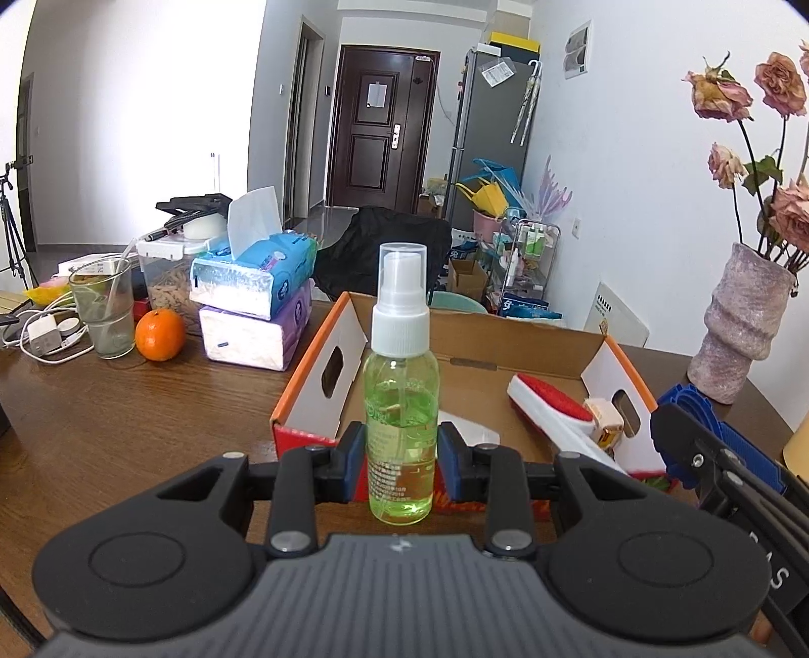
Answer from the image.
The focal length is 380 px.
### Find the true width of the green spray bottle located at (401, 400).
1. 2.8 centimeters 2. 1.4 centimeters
1

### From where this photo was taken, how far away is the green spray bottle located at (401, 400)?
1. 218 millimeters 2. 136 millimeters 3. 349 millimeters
2

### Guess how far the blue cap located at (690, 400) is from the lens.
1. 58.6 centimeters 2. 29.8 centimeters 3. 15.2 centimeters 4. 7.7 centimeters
3

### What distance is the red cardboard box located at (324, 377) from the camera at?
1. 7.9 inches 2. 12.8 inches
2

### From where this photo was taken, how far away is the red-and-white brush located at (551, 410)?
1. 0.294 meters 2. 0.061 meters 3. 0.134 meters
1

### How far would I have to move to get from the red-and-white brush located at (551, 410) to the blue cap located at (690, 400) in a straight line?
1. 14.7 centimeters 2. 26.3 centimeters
1

